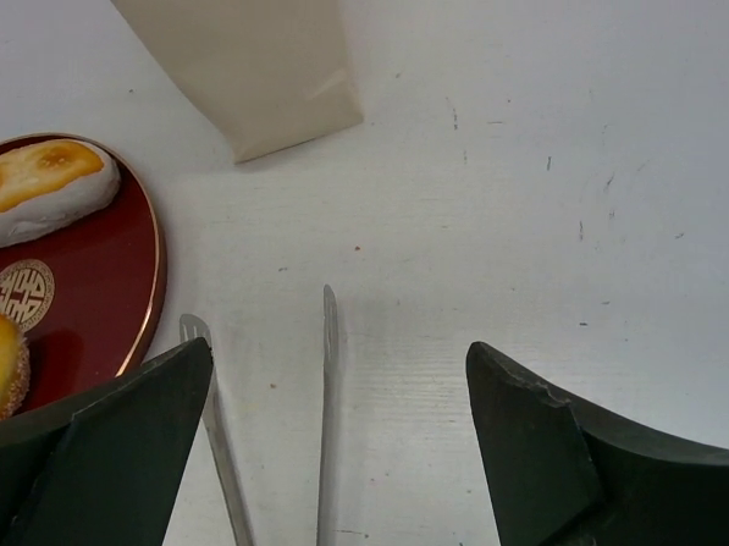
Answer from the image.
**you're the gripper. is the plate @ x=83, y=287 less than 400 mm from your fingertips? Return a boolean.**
True

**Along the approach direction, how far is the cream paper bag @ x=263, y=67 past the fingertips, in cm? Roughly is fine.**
24

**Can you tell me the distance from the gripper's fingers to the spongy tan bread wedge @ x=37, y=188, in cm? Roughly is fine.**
37

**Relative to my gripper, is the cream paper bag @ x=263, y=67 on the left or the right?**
left

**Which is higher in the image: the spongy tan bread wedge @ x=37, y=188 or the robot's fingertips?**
The spongy tan bread wedge @ x=37, y=188

